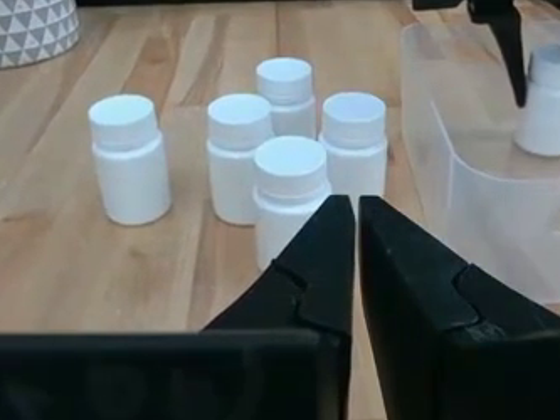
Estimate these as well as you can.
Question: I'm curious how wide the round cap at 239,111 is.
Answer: 3.3 cm.

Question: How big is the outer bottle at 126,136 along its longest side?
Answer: 7.8 cm.

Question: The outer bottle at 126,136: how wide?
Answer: 3.8 cm.

